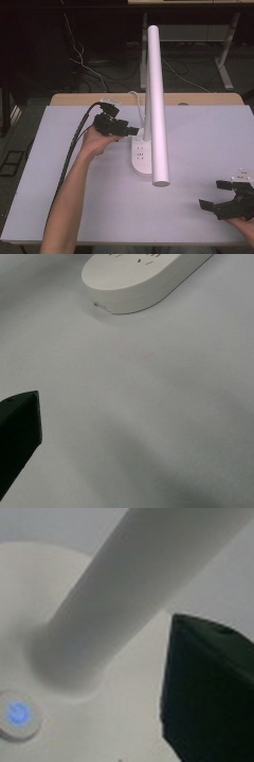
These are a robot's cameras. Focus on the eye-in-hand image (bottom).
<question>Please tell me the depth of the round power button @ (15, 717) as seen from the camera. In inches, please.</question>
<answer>It's roughly 6.0 inches from the lens.</answer>
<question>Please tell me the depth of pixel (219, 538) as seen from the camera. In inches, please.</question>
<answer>It's roughly 4.6 inches from the lens.</answer>
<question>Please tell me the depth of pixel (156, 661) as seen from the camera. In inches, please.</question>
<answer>It's roughly 7.6 inches from the lens.</answer>
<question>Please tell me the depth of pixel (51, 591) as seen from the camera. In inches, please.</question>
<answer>It's roughly 7.3 inches from the lens.</answer>
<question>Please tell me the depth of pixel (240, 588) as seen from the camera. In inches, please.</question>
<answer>It's roughly 11.3 inches from the lens.</answer>
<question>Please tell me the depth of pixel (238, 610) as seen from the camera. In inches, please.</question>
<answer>It's roughly 11.0 inches from the lens.</answer>
